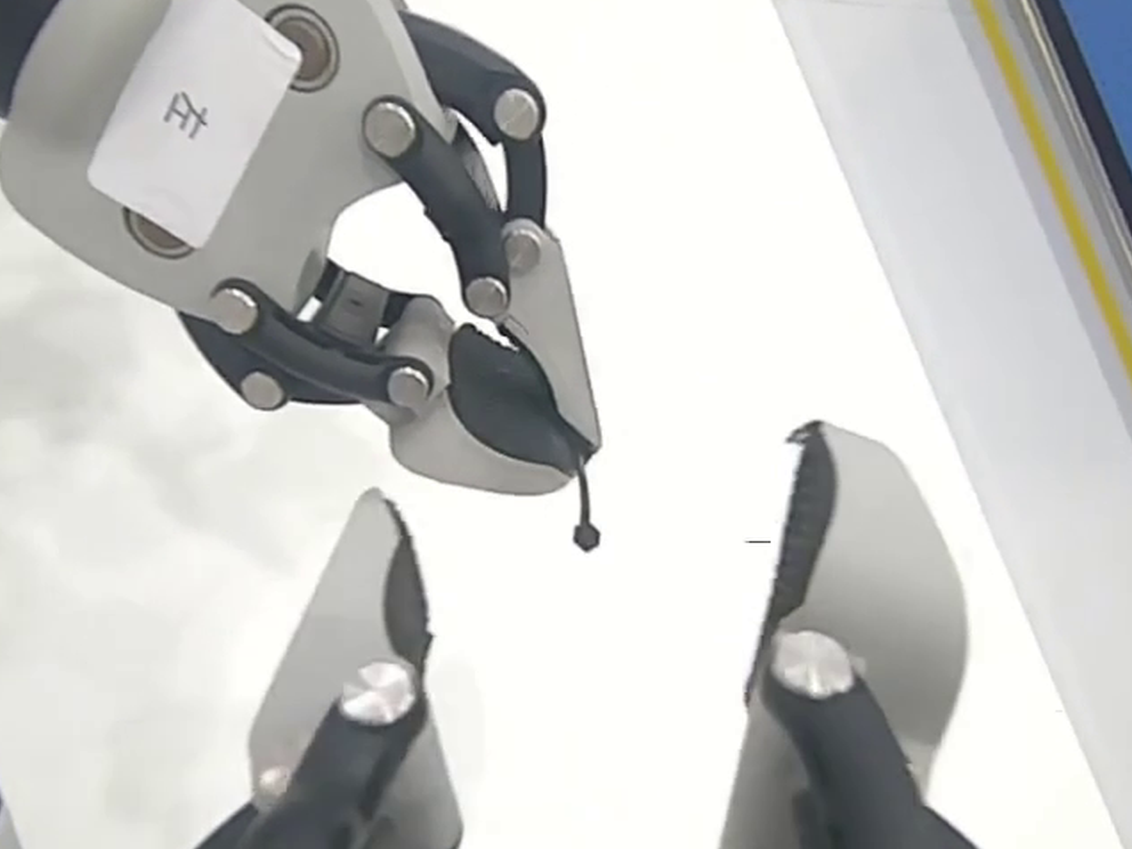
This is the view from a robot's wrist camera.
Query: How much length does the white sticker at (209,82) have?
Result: 37 mm
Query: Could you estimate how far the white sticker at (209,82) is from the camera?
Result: 126 mm
